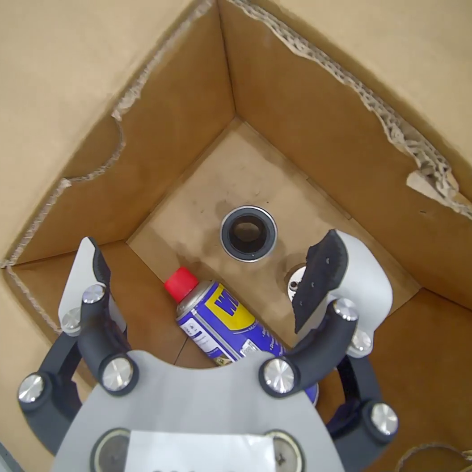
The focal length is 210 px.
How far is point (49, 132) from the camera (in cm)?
11.8
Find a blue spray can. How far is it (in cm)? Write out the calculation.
Pixel: (215, 318)
Endpoints: (197, 345), (239, 302)
Span in pixels = √((239 - 197)² + (345 - 302)²) = 60 px
Physical span ≈ 6.1 cm
Distance from the camera = focal length · physical span / span in pixels = 210 · 6.1 / 60 = 21.4 cm
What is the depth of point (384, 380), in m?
0.183
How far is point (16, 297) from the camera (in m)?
0.142
